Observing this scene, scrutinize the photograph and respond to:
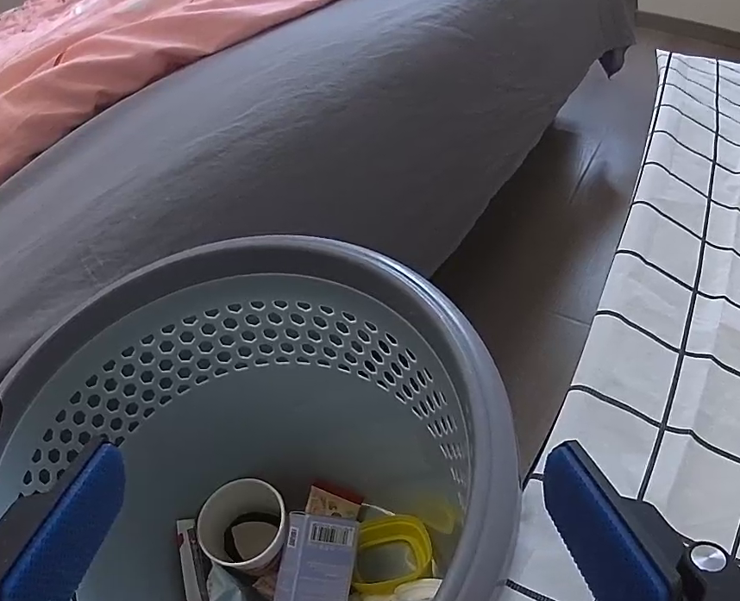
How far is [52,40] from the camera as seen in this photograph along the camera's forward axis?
47.0 centimetres

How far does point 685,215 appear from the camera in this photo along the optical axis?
24.6 cm

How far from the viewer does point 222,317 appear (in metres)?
0.306

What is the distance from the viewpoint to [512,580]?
0.153m

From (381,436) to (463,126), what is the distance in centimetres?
38.5

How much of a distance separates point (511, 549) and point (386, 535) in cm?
25.7

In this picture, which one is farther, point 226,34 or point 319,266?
point 226,34

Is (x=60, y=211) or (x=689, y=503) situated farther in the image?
(x=60, y=211)

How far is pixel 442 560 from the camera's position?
0.359 meters

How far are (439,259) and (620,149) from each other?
781 mm

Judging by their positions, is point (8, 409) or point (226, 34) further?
point (226, 34)

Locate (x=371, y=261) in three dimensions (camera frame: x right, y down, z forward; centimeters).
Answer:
(0.1, -1.8, 24.5)

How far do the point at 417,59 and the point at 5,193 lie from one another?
0.402m

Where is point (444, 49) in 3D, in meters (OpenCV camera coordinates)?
(0.082, -0.265, 0.514)

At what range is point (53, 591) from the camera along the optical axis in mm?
67

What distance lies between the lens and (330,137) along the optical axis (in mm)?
427

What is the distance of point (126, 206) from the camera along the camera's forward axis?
1.098ft

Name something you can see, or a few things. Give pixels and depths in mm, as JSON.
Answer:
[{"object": "paper cup", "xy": [241, 521], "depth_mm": 383}, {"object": "yellow lid", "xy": [390, 547], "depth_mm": 382}, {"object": "lavender carton", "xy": [304, 597], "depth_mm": 317}]
